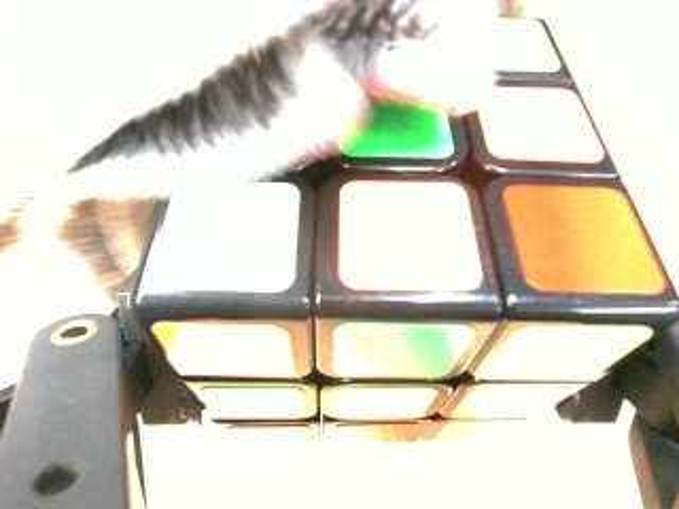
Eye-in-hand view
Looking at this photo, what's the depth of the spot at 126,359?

7.1 centimetres

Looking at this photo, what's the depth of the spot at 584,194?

7.5 centimetres

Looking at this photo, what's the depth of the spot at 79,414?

5.8 centimetres

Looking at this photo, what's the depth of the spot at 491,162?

7.8 centimetres

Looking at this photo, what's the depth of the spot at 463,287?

6.4 centimetres

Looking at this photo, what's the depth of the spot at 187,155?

8.6 centimetres

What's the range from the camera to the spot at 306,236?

6.8 centimetres

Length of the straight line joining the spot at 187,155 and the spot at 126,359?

3.8 centimetres

